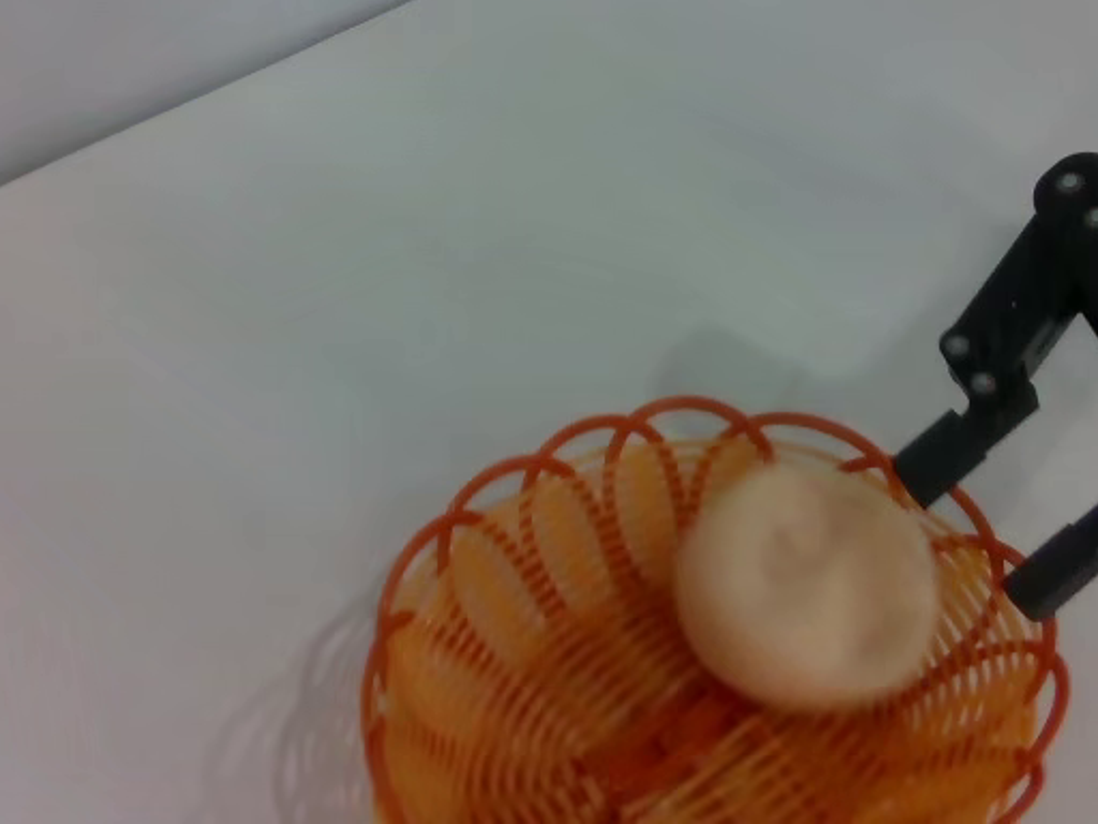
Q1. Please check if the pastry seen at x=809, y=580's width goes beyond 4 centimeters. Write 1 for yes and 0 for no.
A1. 1

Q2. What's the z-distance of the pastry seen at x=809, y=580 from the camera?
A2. 30.7 centimeters.

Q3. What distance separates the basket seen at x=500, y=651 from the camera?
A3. I'd estimate 32.3 centimeters.

